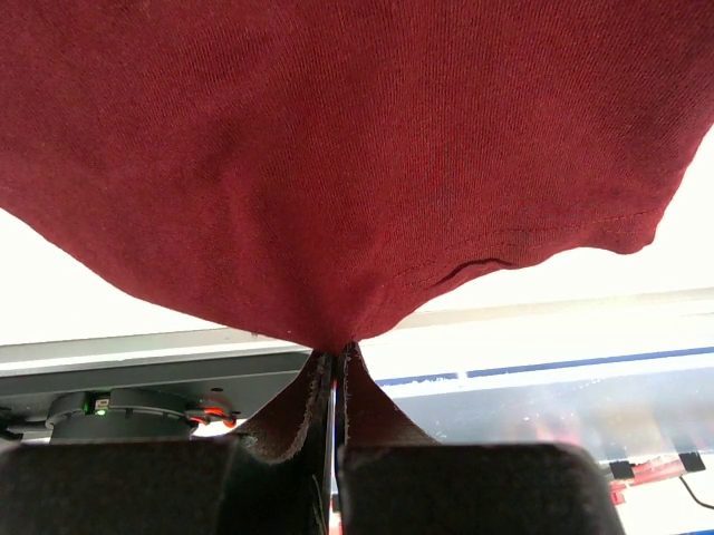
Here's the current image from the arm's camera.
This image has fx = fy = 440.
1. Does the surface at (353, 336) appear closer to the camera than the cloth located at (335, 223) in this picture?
no
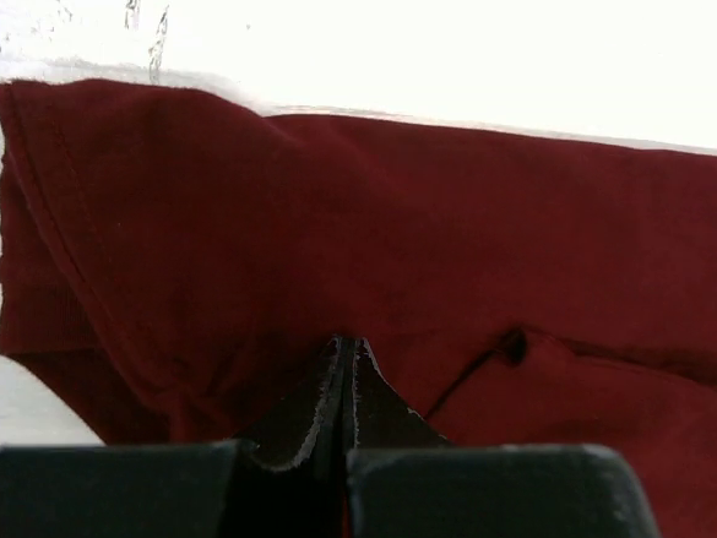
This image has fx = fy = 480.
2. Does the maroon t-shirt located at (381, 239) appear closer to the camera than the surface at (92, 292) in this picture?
no
